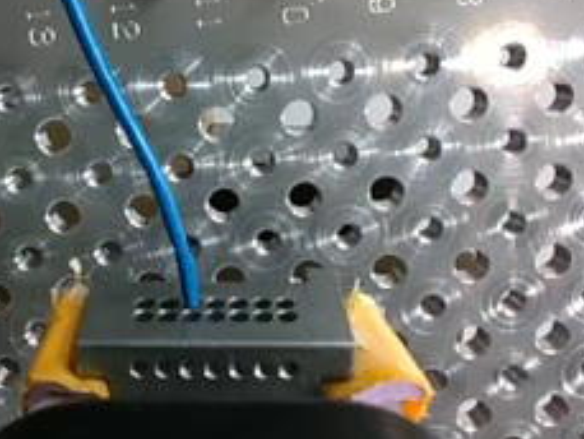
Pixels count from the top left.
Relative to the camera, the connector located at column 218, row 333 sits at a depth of 109 mm.
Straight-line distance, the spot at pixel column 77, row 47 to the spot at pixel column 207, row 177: 44 mm.
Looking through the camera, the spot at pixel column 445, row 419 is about 207 mm away.
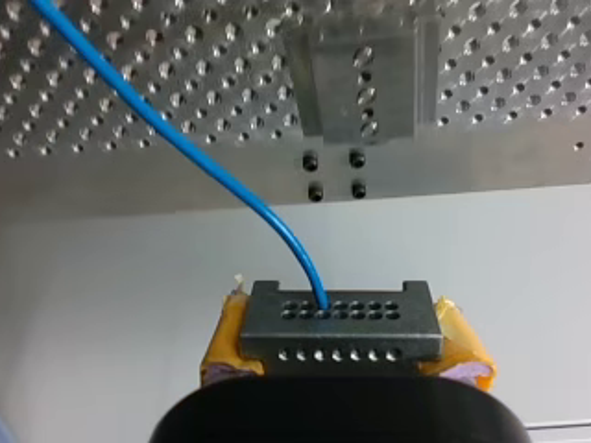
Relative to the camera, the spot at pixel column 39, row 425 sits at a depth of 771 mm.
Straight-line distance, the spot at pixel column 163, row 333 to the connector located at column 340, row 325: 752 mm.
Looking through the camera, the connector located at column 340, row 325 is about 122 mm away.
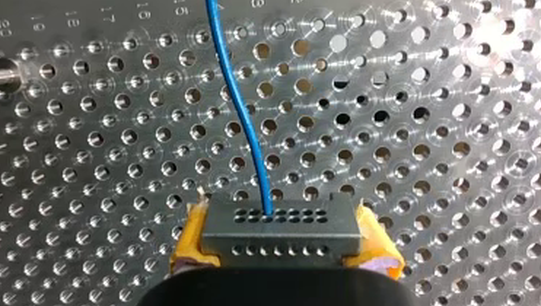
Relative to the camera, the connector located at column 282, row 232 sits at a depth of 110 mm.
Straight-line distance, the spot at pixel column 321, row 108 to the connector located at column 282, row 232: 135 mm.
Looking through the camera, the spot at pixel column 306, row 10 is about 223 mm away.
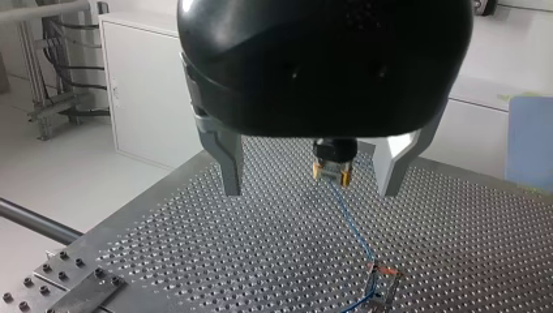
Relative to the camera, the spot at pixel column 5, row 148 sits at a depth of 2084 mm.
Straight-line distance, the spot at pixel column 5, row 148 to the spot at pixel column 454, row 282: 2269 mm.
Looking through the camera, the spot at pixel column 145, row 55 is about 1785 mm away.
